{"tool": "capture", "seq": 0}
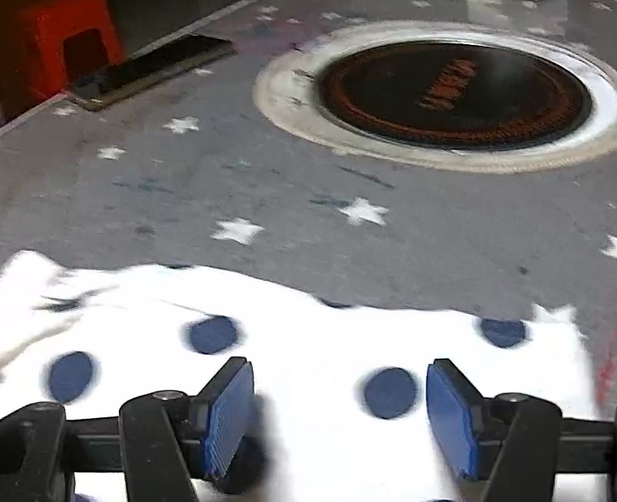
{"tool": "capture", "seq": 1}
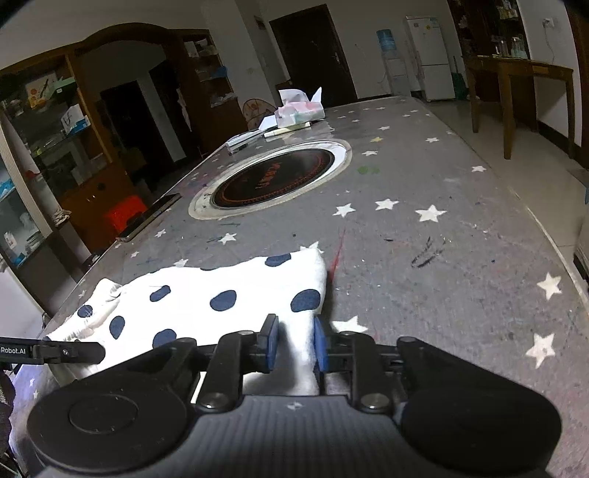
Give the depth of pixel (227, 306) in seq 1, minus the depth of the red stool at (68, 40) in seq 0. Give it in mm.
-1598 millimeters.
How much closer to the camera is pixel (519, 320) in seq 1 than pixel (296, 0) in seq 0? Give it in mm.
574 millimeters.
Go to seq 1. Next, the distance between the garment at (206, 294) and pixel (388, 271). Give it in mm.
137 millimeters.
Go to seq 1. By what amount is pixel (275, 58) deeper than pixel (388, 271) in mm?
3625 millimeters.
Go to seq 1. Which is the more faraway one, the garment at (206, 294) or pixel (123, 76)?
Pixel (123, 76).
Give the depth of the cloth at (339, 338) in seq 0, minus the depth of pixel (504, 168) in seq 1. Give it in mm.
-1270 millimeters.
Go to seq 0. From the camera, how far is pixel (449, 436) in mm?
113 millimeters.
